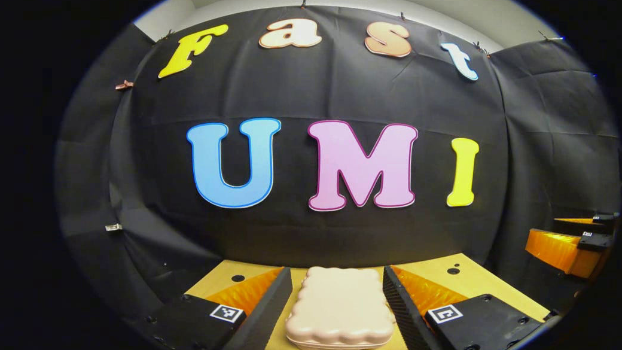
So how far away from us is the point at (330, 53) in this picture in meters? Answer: About 0.600 m.
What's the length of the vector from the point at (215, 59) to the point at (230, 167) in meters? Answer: About 0.547 m.
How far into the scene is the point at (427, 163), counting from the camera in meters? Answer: About 0.613 m.
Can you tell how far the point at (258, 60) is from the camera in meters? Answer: About 0.608 m.
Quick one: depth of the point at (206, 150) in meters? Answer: About 0.624 m.
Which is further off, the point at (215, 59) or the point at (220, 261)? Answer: The point at (220, 261).
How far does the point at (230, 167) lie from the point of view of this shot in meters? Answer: About 0.630 m.
